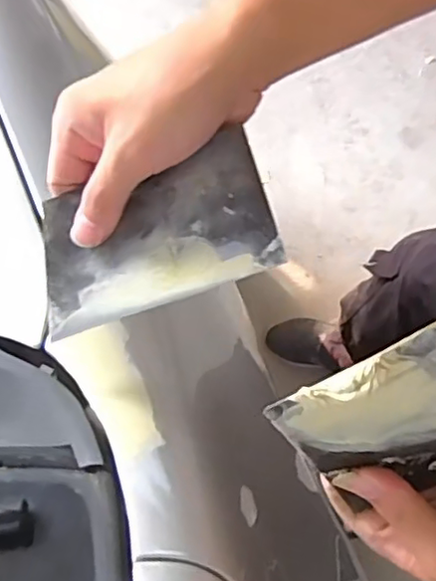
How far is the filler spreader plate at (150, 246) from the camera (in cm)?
33.8
